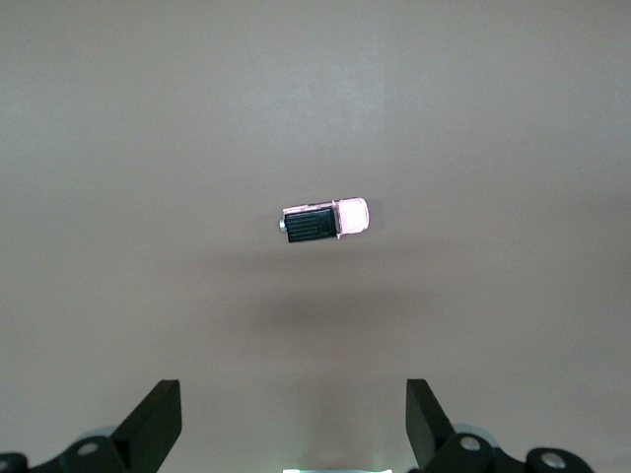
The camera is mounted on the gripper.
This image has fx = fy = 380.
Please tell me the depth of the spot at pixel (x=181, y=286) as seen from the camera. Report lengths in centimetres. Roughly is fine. It's about 62 centimetres away.
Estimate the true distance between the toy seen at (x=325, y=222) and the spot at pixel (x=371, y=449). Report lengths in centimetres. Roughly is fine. Just about 42 centimetres.
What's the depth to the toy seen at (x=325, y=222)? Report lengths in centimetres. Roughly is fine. It's about 55 centimetres away.
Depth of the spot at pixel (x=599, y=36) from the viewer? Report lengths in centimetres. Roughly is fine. I'd say 52 centimetres.
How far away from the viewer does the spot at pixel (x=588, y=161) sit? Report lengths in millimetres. Its depth is about 559 millimetres.
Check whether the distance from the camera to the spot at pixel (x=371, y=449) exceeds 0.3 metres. Yes
